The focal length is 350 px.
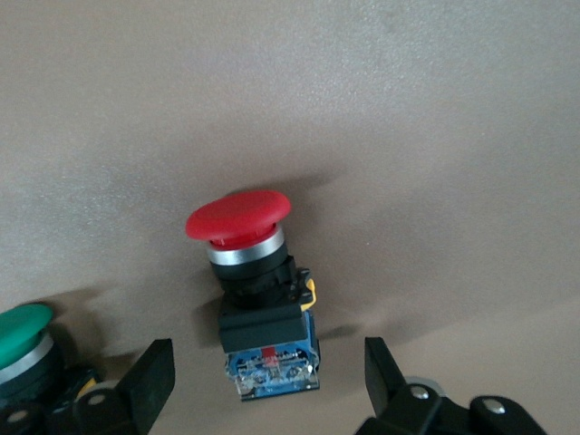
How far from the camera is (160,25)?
12.8 cm

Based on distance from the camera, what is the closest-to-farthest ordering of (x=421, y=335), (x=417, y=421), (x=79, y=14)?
(x=417, y=421), (x=79, y=14), (x=421, y=335)

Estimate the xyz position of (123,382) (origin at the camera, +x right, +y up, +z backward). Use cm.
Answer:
(-5.6, -5.5, -11.6)

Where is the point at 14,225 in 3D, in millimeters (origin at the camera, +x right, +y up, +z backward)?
(-120, -3, -150)

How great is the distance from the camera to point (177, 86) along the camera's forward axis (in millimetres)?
134

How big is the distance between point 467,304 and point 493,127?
79 mm

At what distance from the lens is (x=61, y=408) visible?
14.7 cm

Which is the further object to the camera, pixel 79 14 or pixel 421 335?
pixel 421 335

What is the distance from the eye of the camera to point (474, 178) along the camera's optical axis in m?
0.144

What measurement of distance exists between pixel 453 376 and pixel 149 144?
0.578 feet

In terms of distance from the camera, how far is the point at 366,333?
164mm

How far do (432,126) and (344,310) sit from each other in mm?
88

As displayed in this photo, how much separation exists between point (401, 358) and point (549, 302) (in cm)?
7.2

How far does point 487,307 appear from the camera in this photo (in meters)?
0.160

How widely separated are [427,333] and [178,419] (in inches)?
5.19

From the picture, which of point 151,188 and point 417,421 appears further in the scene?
point 151,188

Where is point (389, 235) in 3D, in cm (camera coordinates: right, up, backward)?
(4.2, -0.7, -15.1)

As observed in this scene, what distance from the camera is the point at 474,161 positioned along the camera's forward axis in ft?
0.466

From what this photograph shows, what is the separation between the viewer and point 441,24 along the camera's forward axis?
128 mm

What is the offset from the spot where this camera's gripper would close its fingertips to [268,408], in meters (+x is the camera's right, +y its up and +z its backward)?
(-0.001, -0.036, -0.013)

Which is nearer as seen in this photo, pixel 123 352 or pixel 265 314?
pixel 265 314

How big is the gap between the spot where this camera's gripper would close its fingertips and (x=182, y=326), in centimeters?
4.2

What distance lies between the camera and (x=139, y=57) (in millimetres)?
132

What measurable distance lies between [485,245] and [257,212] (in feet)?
0.330

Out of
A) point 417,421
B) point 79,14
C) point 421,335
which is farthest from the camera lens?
point 421,335

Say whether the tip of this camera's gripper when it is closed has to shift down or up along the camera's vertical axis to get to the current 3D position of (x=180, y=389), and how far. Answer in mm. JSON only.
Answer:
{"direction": "down", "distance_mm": 25}

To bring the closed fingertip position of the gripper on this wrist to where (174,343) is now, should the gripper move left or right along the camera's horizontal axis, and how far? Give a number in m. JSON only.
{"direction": "left", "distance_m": 0.045}
